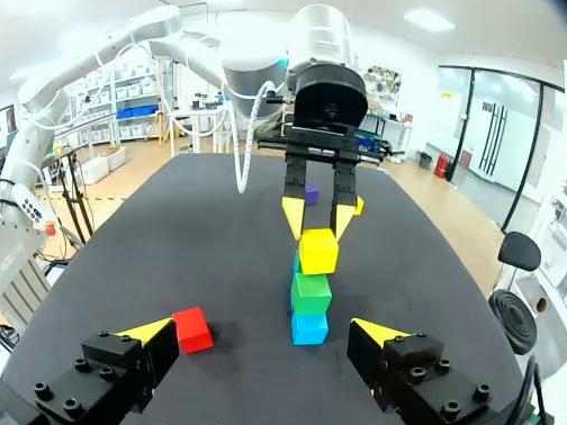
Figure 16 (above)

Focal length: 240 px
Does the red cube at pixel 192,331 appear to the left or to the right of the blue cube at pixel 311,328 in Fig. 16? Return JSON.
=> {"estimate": "left"}
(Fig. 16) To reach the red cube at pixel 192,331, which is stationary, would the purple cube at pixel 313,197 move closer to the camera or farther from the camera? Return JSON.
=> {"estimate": "closer"}
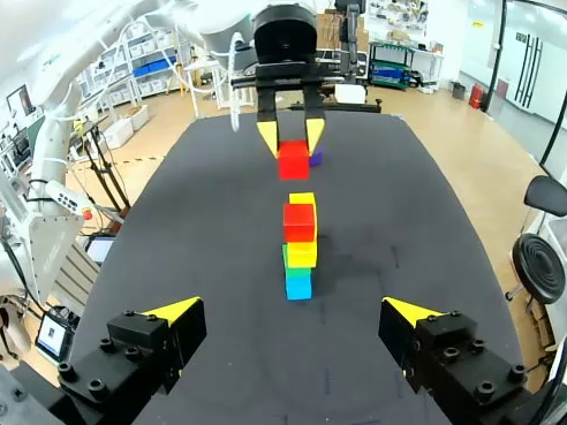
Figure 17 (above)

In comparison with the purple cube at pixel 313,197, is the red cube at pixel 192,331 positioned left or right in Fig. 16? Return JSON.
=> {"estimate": "left"}
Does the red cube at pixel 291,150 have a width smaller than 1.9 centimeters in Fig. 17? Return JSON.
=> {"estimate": false}
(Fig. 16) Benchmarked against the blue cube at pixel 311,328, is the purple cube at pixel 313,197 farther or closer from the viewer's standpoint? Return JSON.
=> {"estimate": "farther"}
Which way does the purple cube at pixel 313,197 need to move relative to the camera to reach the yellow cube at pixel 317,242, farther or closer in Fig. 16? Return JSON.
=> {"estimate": "closer"}
